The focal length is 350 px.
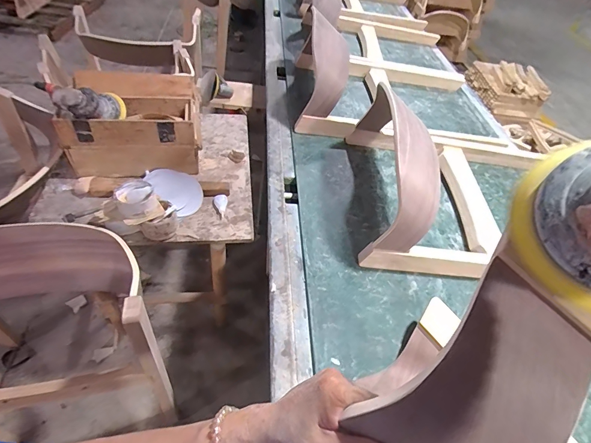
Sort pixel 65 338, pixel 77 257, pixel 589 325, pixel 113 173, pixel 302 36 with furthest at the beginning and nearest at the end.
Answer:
pixel 302 36, pixel 65 338, pixel 113 173, pixel 77 257, pixel 589 325

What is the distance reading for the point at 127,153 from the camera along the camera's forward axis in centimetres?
86.4

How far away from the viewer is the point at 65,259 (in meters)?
0.76

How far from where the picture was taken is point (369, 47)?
1.69 metres

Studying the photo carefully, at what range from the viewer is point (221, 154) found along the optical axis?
105.0 cm

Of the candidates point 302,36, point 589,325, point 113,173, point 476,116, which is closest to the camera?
point 589,325

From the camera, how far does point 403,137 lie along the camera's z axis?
0.72m

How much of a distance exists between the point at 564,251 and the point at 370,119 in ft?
3.07

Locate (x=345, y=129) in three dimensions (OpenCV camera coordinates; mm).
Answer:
(166, -306, 1147)

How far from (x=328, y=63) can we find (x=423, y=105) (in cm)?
53.9

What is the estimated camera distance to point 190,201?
0.88 metres

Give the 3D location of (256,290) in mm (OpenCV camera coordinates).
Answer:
(-162, 286, 1426)

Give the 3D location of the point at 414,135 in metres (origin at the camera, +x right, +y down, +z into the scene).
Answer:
(0.263, -0.191, 0.768)

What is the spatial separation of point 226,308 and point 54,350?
2.002 feet

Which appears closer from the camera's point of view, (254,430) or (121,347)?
(254,430)

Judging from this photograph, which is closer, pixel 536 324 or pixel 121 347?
pixel 536 324

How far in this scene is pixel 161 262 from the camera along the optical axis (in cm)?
153.6

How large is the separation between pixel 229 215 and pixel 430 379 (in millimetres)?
721

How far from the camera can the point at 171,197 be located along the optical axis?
2.786 ft

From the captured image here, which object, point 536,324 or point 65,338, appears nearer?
point 536,324

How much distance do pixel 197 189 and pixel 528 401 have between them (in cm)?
81.4

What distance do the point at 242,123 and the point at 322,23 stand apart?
1.292 ft

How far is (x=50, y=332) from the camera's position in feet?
4.16
